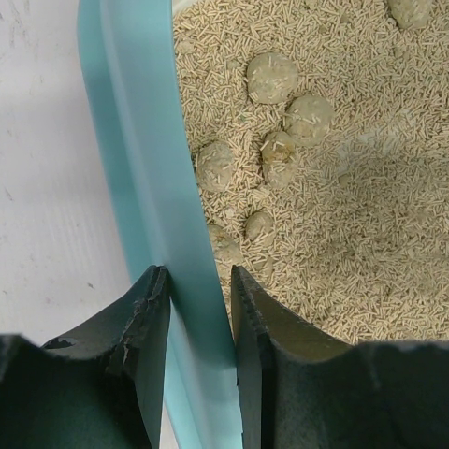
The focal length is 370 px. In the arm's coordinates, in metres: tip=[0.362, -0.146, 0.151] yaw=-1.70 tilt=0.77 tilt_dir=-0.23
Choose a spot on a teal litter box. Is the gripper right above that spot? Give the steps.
Teal litter box: at (124, 35)
Going straight down, the gripper lands at: (201, 272)
Offset right in the picture ≈ -0.026 m
Offset up in the picture ≈ 0.082 m
Picture right, in the arm's axes = (cos(yaw), sin(yaw)) = (cos(-1.70), sin(-1.70)) = (-0.129, -0.992)
Picture up, in the arm's axes = (-sin(yaw), cos(yaw)) = (0.992, -0.129)
Move = offset right × picture right + offset up × picture up = -0.026 × (-0.129, -0.992) + 0.082 × (0.992, -0.129) = (0.085, 0.015) m
New position = tip + move = (0.362, -0.146) + (0.085, 0.015) = (0.447, -0.131) m
Distance to move = √(0.085² + 0.015²) = 0.086 m
Lined up (within 0.02 m)? 0.086 ≥ 0.02, so no
